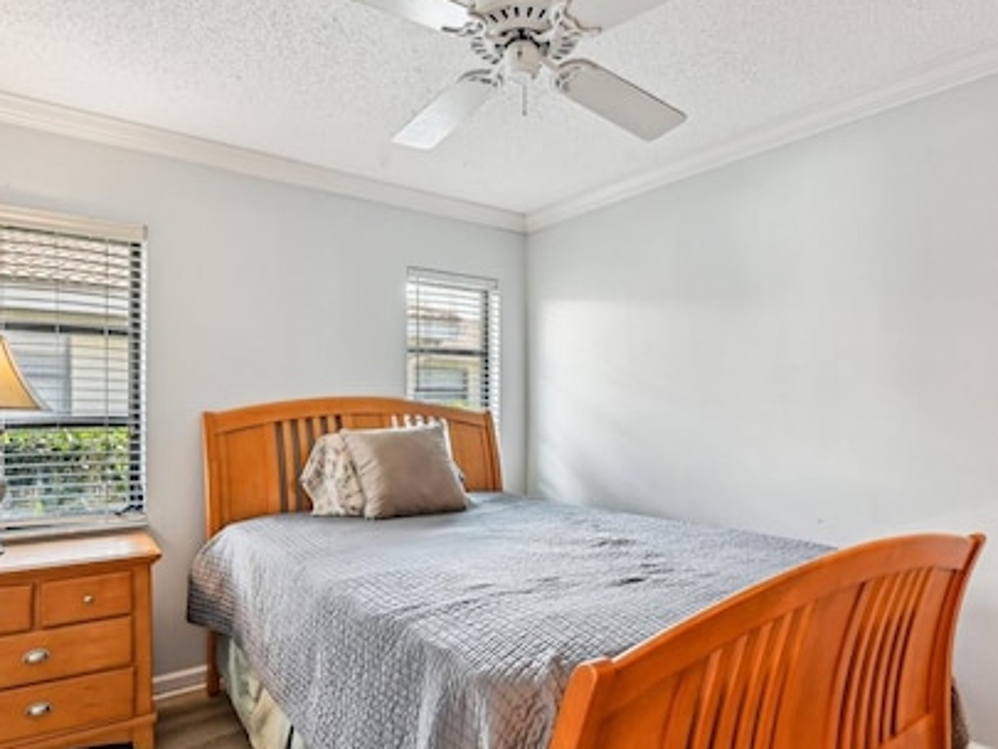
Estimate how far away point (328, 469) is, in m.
2.968
